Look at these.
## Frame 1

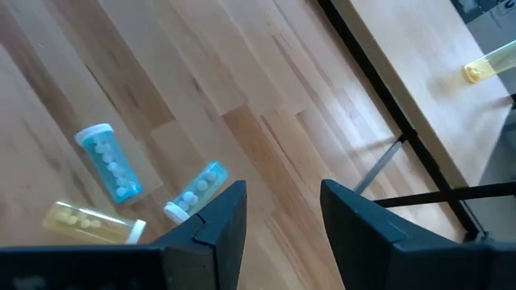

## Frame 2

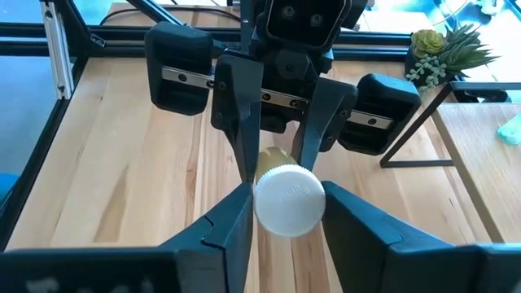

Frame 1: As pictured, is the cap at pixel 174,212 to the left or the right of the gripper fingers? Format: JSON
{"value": "left"}
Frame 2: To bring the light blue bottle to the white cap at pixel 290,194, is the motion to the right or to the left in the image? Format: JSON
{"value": "left"}
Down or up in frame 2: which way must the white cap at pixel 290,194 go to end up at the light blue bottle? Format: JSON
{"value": "up"}
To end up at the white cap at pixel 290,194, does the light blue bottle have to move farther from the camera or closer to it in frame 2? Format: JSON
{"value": "closer"}
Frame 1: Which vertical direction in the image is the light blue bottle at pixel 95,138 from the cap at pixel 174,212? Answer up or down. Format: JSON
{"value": "up"}
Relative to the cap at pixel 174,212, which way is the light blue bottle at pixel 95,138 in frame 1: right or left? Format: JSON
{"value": "left"}
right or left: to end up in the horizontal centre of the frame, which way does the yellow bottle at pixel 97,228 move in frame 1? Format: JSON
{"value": "right"}
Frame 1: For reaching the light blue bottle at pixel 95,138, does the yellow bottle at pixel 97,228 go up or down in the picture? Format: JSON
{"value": "up"}
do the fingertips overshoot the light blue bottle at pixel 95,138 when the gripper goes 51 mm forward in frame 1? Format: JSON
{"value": false}
